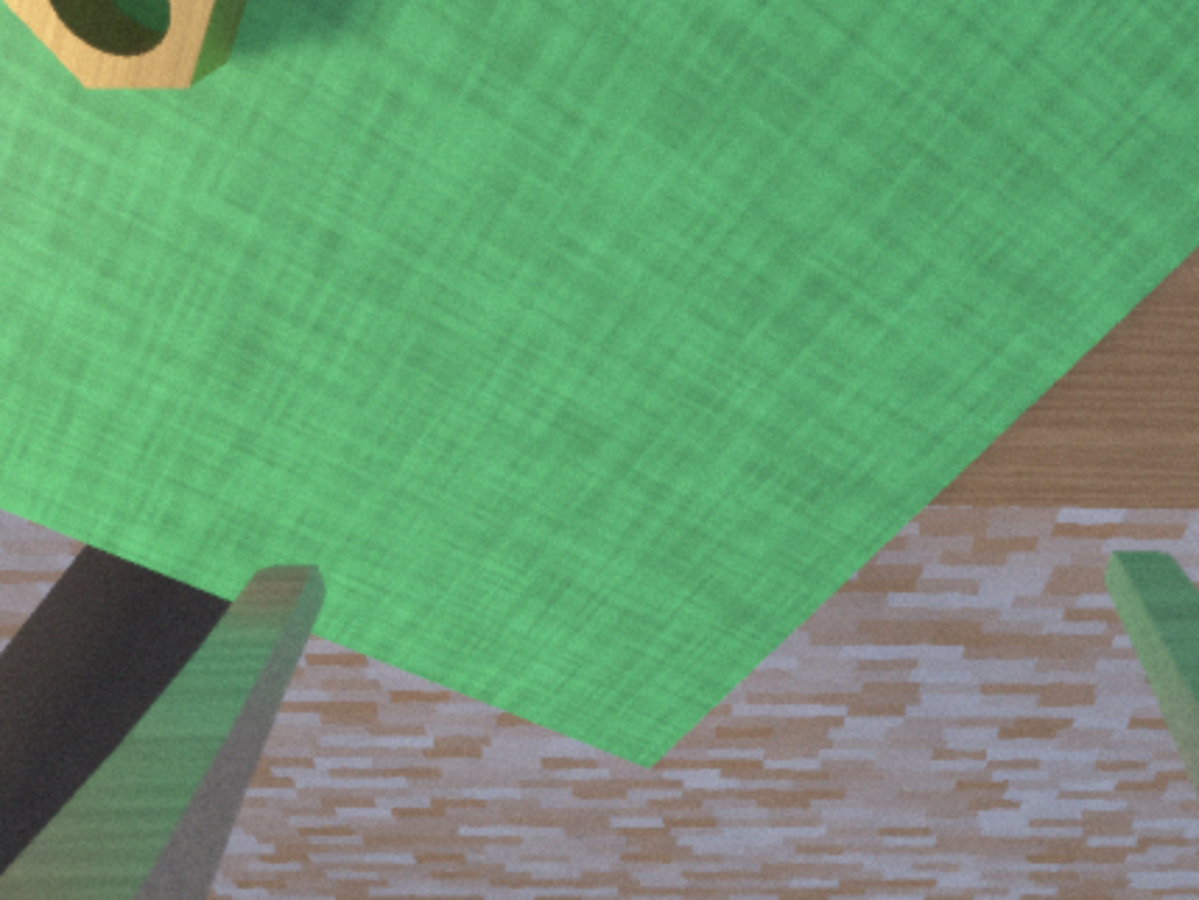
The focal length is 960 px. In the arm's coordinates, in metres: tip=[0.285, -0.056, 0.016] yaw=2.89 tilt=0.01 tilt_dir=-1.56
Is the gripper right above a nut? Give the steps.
Nut: at (82, 4)
Where the gripper would land: (713, 232)
Gap right in the picture ~ -0.115 m
Gap up in the picture ~ 0.050 m
Picture right, in the arm's axes = (cos(yaw), sin(yaw)) = (cos(2.89), sin(2.89)) = (-0.969, 0.249)
Picture up, in the arm's axes = (-sin(yaw), cos(yaw)) = (-0.249, -0.969)
Move = gap right * picture right + gap up * picture up = -0.115 * (-0.969, 0.249) + 0.050 * (-0.249, -0.969) = (0.099, -0.077) m
Target = tip + move = (0.285, -0.056) + (0.099, -0.077) = (0.384, -0.133) m
Length of the move = sqrt(0.099**2 + (-0.077)**2) = 0.125 m
Lined up (within 0.02 m)? 0.125 >= 0.02, so no
